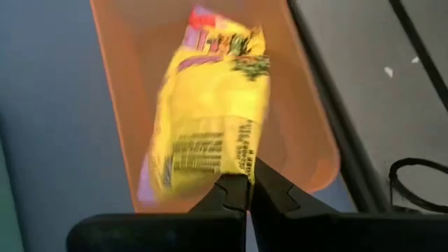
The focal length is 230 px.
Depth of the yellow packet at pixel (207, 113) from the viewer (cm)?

9.3 cm

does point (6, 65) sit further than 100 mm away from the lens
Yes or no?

Yes

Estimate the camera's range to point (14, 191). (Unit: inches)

7.2 in

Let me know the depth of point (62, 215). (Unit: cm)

18.3 cm

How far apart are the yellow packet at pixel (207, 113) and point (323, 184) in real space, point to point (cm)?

9.3 cm

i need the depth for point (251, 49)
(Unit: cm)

19.0 cm

